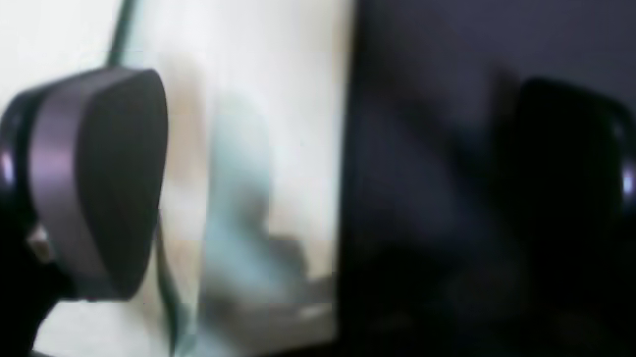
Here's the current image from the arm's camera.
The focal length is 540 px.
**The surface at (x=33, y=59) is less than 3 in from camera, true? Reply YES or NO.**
NO

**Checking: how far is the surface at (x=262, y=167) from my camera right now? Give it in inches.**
about 6.4 in

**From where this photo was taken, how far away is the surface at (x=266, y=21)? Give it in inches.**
about 5.8 in

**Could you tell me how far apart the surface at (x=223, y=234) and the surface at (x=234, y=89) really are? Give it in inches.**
about 1.8 in

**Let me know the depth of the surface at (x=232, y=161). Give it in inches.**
about 6.4 in

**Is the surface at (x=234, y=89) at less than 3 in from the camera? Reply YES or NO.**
NO

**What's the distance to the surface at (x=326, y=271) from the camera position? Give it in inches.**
about 6.6 in

